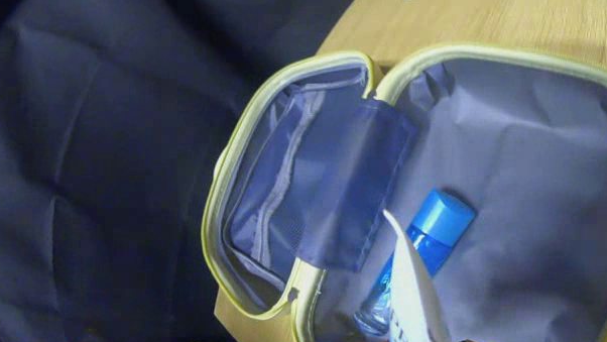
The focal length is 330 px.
**Question:** Between the spot at (249,180) and the spot at (564,2), which is at greater depth?
**Answer:** The spot at (249,180), I'd say.

**Question:** How far is the spot at (472,64) from where the picture was taken, in centimeters?
**Answer:** Depth: 21.4 cm.

**Question:** Report the depth difference of the spot at (166,148) with respect to the spot at (552,24). I need it in centimeters.
**Answer:** by 62.3 cm

**Question:** what depth is the spot at (552,97) at
I need it in centimeters.
**Answer:** Maybe 17.4 cm.

**Question:** What distance is the spot at (511,116) from the camera at, in centimeters?
**Answer:** It's 21.9 cm away.

**Question:** how far away is the spot at (249,180) from the spot at (564,2)
I need it in centimeters.
**Answer:** They're about 45.8 cm apart.

